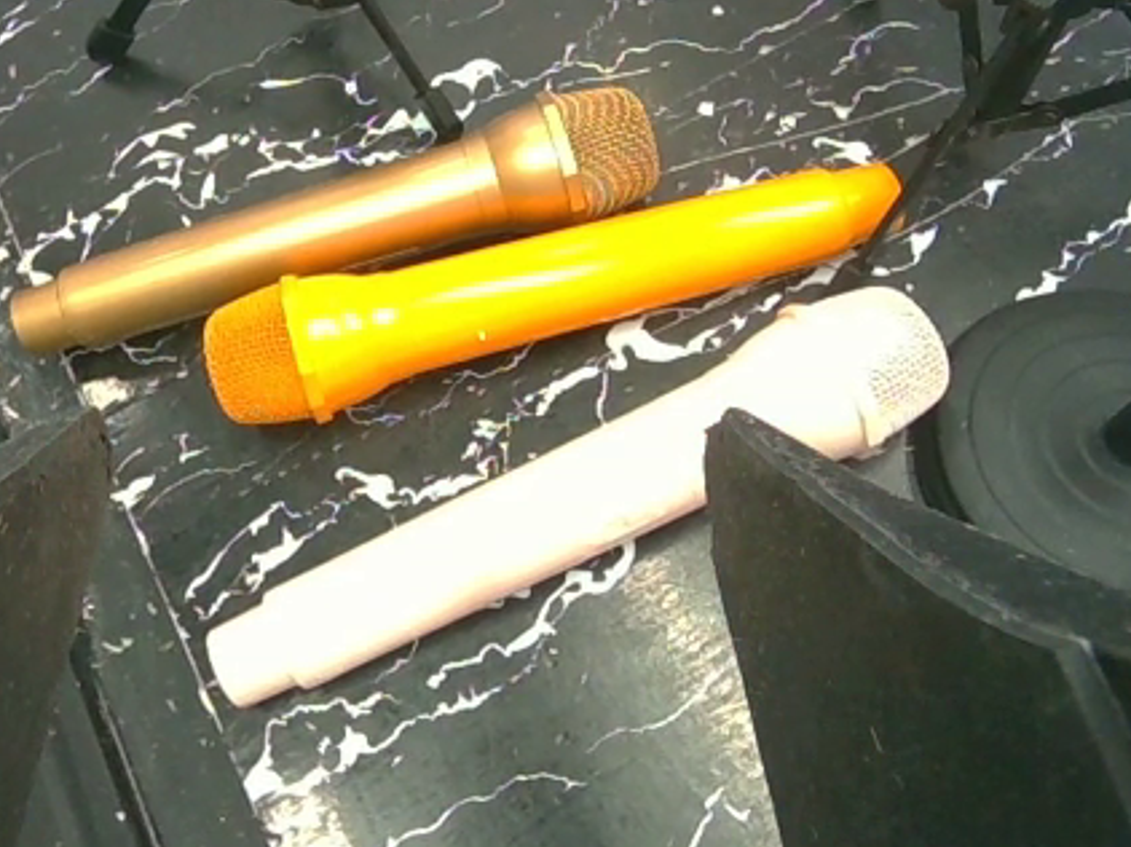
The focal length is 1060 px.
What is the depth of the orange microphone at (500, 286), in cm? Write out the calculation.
True size ≈ 23.3 cm
Opposite edges: (213, 379), (882, 163)
Apparent size = √((882 - 213)² + (379 - 163)²) = 703 px
Depth = focal length · true size / apparent size = 1060 · 23.3 / 703 = 35.1 cm
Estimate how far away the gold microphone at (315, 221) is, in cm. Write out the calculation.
True size ≈ 23.1 cm
Opposite edges: (12, 300), (653, 134)
Apparent size = √((653 - 12)² + (300 - 134)²) = 662 px
Depth = focal length · true size / apparent size = 1060 · 23.1 / 662 = 37.0 cm
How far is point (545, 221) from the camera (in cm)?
35.8
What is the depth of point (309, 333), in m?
0.33
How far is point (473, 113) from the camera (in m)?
0.41
